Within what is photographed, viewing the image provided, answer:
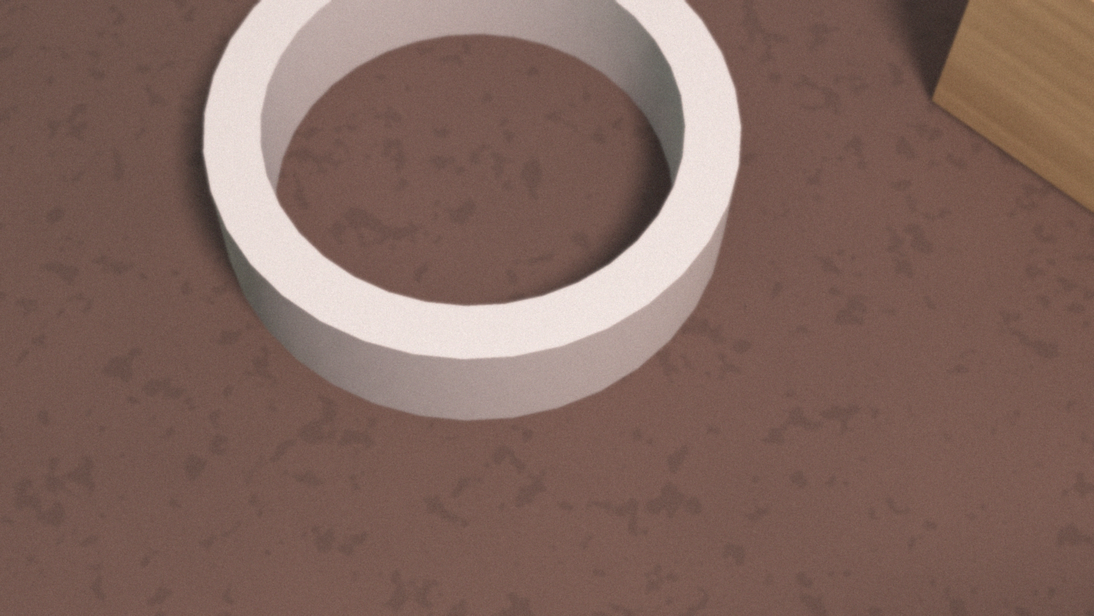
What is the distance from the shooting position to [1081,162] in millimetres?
318

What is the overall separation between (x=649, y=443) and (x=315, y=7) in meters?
0.102

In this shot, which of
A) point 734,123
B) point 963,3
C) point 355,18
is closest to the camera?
point 734,123

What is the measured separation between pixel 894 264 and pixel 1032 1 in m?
0.054

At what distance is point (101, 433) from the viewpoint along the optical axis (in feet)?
0.984

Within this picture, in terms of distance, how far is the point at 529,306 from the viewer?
28.7cm

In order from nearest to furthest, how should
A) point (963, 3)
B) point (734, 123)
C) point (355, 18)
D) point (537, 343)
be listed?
point (537, 343) → point (734, 123) → point (355, 18) → point (963, 3)

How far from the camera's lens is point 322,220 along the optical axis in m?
0.322

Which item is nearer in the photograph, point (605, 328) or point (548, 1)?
point (605, 328)

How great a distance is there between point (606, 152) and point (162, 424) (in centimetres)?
9.9

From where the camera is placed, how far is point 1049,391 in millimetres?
308

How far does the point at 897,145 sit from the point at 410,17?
0.324 feet

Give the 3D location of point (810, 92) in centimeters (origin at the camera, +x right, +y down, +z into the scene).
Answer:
(5.3, -4.3, 33.9)

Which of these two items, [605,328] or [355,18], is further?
[355,18]

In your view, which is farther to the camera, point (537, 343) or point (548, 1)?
point (548, 1)

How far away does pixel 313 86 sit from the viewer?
0.331m

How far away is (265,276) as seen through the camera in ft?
0.946

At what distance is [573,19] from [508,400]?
81 mm

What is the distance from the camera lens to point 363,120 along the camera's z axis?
33.3 centimetres

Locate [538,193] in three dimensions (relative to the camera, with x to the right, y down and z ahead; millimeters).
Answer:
(-2, -22, 326)

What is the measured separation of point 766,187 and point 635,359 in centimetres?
4.8

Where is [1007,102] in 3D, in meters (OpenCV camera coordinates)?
(0.087, -0.039, 0.322)

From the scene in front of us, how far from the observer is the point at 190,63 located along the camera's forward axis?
1.112 feet
